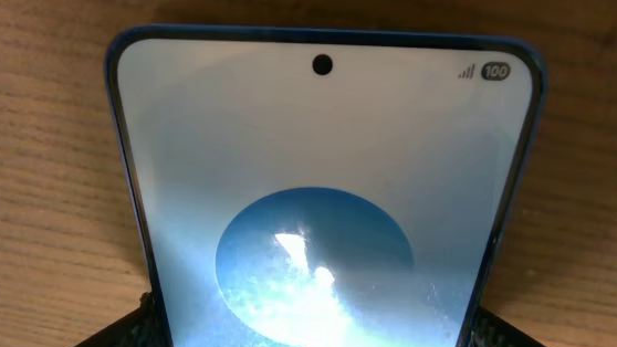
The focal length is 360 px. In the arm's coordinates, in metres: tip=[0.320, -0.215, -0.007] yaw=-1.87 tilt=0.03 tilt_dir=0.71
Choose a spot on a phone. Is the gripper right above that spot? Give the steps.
Phone: pixel (326, 144)
Going straight down, the gripper lands at: (309, 326)
Error right in the image ≈ 0.004 m
Error up in the image ≈ 0.052 m
Image right, in the arm's axes = (cos(yaw), sin(yaw)) = (cos(-1.87), sin(-1.87)) = (-0.295, -0.956)
Image up, in the arm's axes = (-sin(yaw), cos(yaw)) = (0.956, -0.295)
Move = error right * image right + error up * image up = 0.004 * (-0.295, -0.956) + 0.052 * (0.956, -0.295) = (0.049, -0.019) m
New position = tip + move = (0.320, -0.215) + (0.049, -0.019) = (0.369, -0.234) m
Length of the move = sqrt(0.049^2 + (-0.019)^2) = 0.053 m
Lined up (within 0.02 m)? 0.053 >= 0.02, so no
